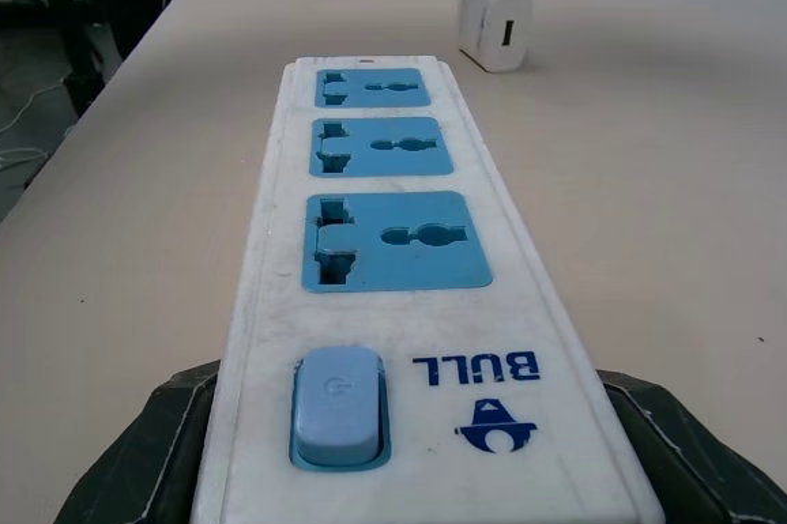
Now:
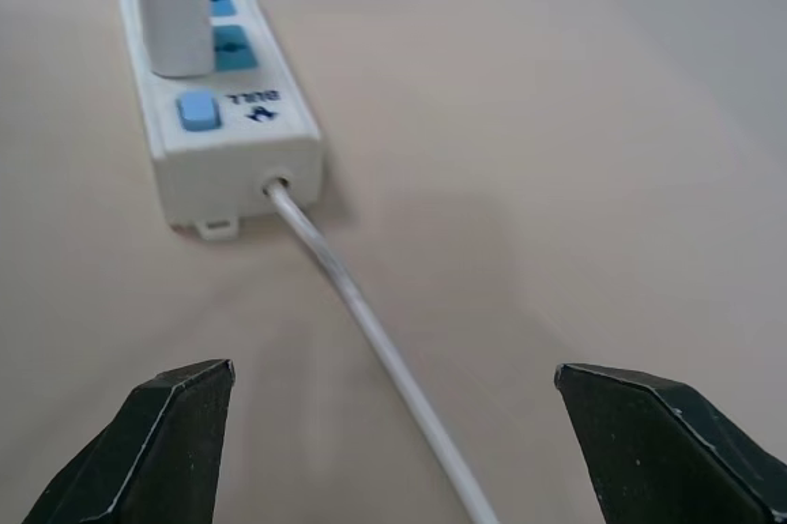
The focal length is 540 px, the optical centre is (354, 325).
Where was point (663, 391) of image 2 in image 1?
on the gripper
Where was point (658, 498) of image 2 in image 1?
on the gripper
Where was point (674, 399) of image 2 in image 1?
on the gripper
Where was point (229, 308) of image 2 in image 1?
out of view
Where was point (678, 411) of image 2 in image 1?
on the gripper
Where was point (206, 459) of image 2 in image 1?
on the gripper
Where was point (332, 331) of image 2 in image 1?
out of view
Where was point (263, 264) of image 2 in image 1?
out of view
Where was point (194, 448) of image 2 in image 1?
on the gripper
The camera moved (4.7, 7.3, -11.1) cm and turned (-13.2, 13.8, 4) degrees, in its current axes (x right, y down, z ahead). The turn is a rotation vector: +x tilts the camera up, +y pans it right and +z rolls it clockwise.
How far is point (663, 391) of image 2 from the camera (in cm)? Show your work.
Same point in image 1: it moves with the camera, so can't triangulate
Estimated depth ~ 7.4 cm
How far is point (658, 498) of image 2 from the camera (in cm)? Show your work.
Same point in image 1: it moves with the camera, so can't triangulate
Estimated depth ~ 7.3 cm
